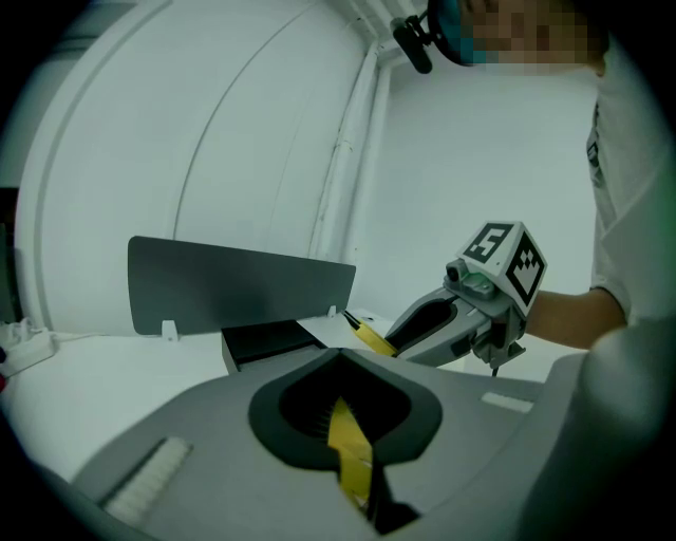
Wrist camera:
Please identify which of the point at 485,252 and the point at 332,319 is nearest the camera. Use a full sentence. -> From the camera's viewpoint, the closer of the point at 485,252 and the point at 332,319 is the point at 485,252.
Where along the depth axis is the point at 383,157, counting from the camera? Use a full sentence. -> The point at 383,157 has a depth from the camera of 87.4 cm.
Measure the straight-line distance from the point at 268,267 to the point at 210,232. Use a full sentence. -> The distance separating the point at 268,267 and the point at 210,232 is roughly 21.5 cm.
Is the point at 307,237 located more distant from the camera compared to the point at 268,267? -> Yes.
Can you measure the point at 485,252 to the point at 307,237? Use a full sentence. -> From the point at 485,252 to the point at 307,237 it is 63.6 cm.
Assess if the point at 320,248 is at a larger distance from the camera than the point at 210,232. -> Yes.
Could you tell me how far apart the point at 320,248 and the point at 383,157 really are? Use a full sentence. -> From the point at 320,248 to the point at 383,157 it is 76.6 cm.
